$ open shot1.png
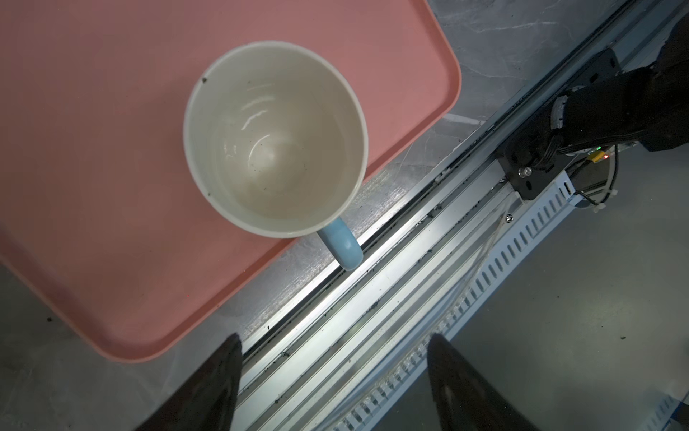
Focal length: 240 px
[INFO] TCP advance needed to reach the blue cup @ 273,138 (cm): 14.1
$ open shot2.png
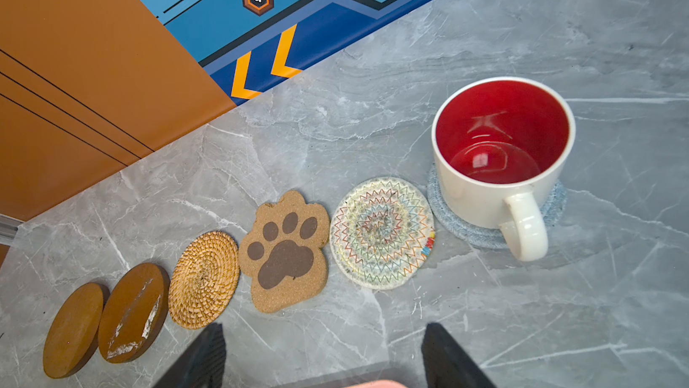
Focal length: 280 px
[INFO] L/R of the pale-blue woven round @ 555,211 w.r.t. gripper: right
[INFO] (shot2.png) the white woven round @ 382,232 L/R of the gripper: right
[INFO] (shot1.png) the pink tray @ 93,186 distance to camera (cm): 18.0
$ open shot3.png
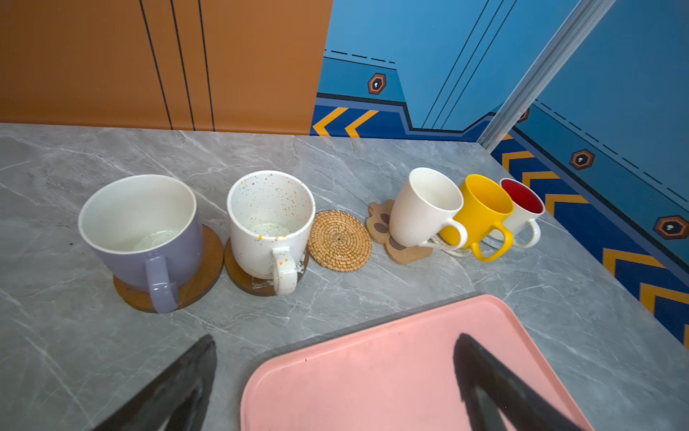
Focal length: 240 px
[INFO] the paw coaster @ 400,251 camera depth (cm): 38.8
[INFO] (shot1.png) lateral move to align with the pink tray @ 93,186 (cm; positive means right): -17.9
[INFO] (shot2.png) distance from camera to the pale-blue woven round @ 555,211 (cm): 22.6
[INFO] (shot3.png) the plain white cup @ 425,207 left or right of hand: right
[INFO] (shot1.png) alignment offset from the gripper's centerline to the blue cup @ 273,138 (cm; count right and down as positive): [-4.8, -4.9]
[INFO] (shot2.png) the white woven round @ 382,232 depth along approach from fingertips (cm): 16.3
